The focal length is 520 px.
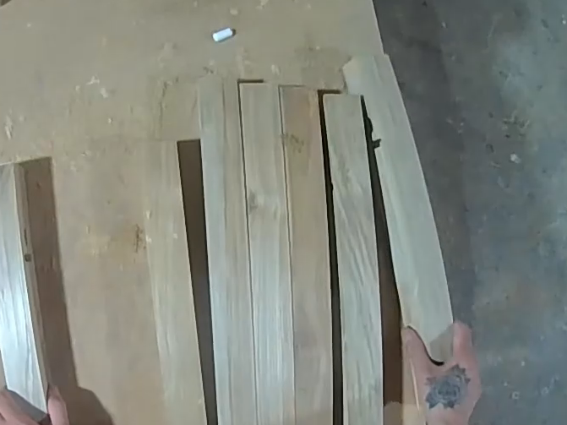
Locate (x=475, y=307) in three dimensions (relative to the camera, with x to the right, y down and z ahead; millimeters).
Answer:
(541, 240, 1372)

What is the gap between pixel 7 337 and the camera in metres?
0.52

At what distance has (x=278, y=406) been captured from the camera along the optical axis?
1.860 ft

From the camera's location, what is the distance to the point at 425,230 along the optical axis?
0.61m

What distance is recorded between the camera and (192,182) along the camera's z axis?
0.59 meters

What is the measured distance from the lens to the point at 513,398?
1.38 metres

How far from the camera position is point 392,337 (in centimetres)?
62.0

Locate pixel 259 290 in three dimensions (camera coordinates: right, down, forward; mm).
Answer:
(-27, 87, 578)

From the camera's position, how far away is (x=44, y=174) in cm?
58.3

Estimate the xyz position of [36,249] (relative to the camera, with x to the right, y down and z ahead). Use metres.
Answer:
(-0.295, 0.035, 0.577)

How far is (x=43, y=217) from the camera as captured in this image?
0.58 meters

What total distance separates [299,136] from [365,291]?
19.3 centimetres

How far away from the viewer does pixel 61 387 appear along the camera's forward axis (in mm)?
562
